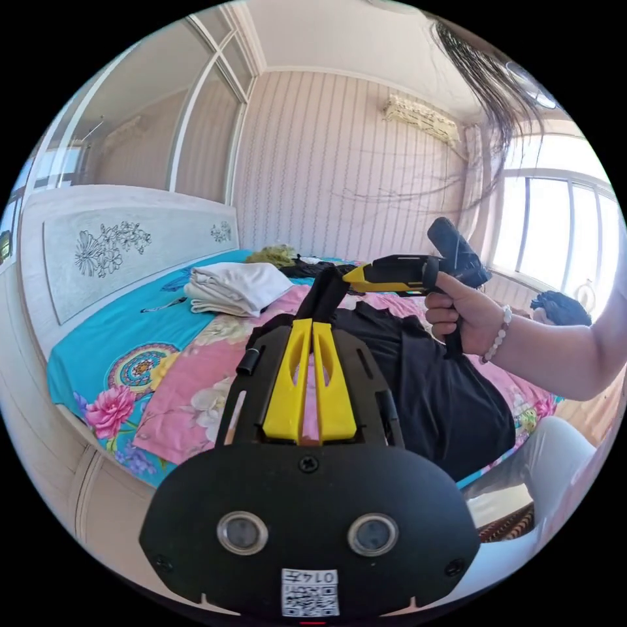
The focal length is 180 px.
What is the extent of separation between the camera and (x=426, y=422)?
0.27 meters

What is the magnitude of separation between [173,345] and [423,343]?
2.350 feet

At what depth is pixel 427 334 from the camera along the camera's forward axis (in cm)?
56.2

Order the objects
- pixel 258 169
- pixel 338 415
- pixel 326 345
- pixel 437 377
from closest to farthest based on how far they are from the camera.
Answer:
pixel 338 415 < pixel 326 345 < pixel 437 377 < pixel 258 169

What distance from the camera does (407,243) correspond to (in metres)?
1.98

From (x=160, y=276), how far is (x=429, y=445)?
4.061 ft

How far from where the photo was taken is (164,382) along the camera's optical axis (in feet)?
0.90

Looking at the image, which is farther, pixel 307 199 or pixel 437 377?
pixel 307 199

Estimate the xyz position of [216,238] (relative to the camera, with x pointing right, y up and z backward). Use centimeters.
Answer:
(-83.5, 67.0, -130.8)

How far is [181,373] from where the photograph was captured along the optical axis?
30.1cm

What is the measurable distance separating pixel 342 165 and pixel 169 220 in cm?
169.4

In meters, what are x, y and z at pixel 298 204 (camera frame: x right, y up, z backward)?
(-0.198, 1.207, -1.711)

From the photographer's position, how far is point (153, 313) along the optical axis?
505mm

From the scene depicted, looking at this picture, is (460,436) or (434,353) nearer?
(460,436)

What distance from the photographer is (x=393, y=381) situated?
0.35 m

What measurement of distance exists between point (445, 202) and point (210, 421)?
9.141ft

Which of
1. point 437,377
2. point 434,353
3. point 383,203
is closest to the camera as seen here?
point 437,377

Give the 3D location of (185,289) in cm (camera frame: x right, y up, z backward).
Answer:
(-47.0, 10.9, -55.1)

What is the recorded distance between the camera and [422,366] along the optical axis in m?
0.40

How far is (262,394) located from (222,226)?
68.72 inches

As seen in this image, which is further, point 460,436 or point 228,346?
point 228,346

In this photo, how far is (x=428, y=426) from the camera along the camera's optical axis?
0.867ft

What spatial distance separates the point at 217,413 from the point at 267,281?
0.44m
